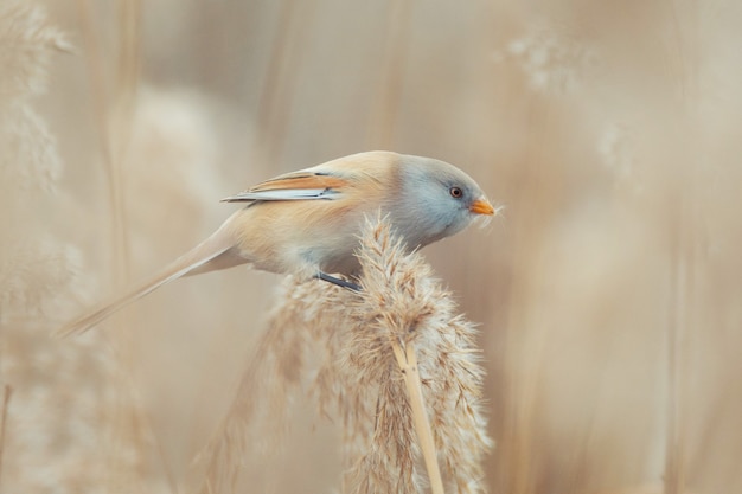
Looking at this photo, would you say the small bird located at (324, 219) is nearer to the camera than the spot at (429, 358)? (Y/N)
N
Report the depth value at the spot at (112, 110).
0.47 metres
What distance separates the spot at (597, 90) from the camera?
0.51 metres
